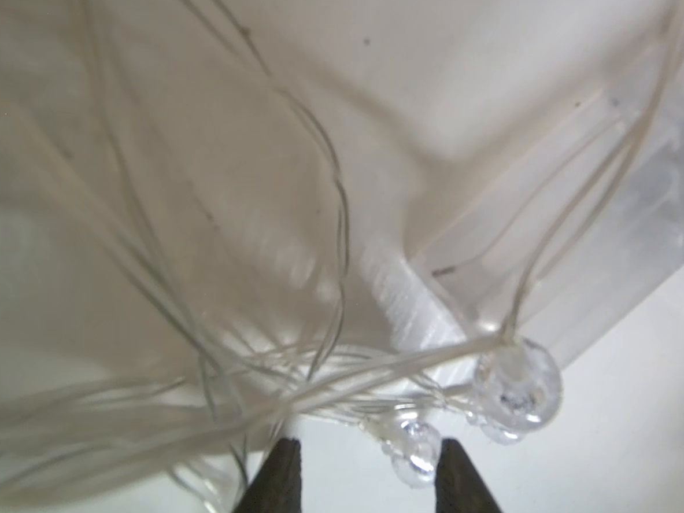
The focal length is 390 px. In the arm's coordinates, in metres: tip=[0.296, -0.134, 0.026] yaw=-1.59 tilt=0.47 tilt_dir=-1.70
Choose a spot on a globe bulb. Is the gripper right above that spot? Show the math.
Globe bulb: at (411, 454)
Where the gripper would land: (347, 413)
Error right in the picture: about 0.023 m
Error up in the picture: about -0.033 m
Picture right, in the arm's axes = (cos(yaw), sin(yaw)) = (cos(-1.59), sin(-1.59)) = (-0.019, -1.000)
Picture up, in the arm's axes = (-sin(yaw), cos(yaw)) = (1.000, -0.019)
Move = error right * picture right + error up * picture up = 0.023 * (-0.019, -1.000) + (-0.033) * (1.000, -0.019) = (-0.033, -0.022) m
New position = tip + move = (0.296, -0.134) + (-0.033, -0.022) = (0.263, -0.156) m
Distance to move = sqrt((-0.033)^2 + (-0.022)^2) = 0.040 m
Lined up (within 0.02 m)? 0.040 >= 0.02, so no
